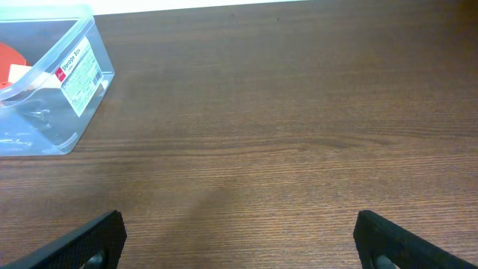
The depth of the container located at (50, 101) is 239 mm.
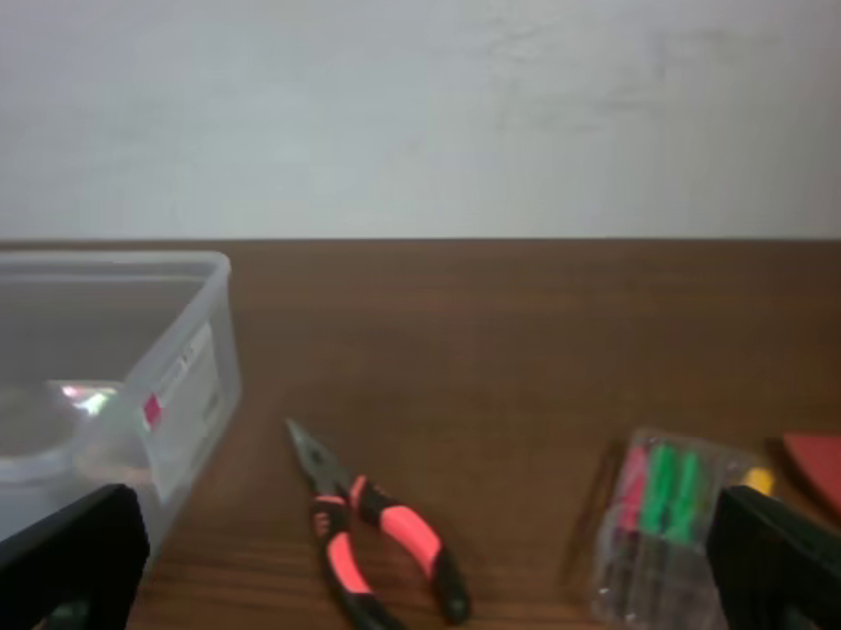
The depth of the container located at (39, 364) is 424 mm.
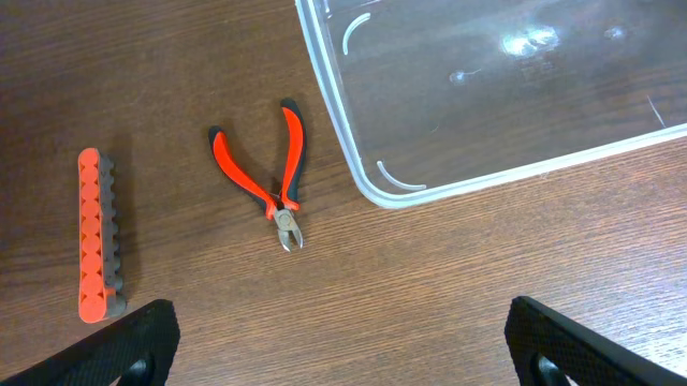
The depth of the orange bit holder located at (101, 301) is 227 mm.
